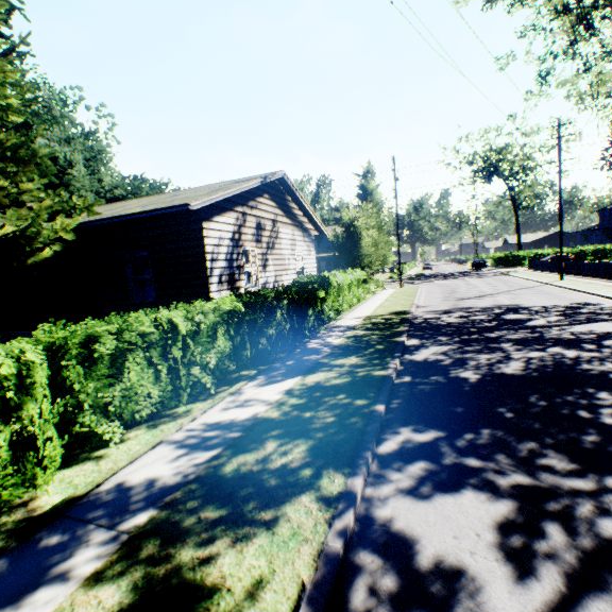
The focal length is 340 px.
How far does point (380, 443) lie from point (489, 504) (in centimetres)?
164

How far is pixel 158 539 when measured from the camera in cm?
344

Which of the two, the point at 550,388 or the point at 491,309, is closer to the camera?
the point at 550,388

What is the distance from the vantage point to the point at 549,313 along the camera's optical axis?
13882 mm

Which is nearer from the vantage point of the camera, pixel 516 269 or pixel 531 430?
pixel 531 430

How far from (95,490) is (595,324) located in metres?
14.2

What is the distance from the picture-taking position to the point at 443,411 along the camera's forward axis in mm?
5993

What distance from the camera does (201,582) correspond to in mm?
2924

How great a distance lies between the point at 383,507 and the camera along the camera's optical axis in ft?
12.5

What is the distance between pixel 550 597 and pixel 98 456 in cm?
580

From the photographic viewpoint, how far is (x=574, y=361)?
7.96 metres

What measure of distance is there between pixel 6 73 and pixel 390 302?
19.1m

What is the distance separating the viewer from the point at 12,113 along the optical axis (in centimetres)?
912

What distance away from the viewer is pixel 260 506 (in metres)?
3.80

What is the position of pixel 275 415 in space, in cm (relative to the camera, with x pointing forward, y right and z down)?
(609, -54, 194)

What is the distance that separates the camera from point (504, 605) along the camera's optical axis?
8.78ft

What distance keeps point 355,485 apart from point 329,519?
609mm

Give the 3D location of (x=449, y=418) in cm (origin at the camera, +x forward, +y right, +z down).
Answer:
(574, 239, 186)

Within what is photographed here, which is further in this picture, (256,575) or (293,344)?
(293,344)

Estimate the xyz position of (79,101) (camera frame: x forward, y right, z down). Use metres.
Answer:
(31.17, -21.35, -19.26)

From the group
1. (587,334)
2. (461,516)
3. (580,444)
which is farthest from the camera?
(587,334)

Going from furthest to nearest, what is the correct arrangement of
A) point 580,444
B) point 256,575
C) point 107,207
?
point 107,207, point 580,444, point 256,575

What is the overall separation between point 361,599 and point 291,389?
4646 mm
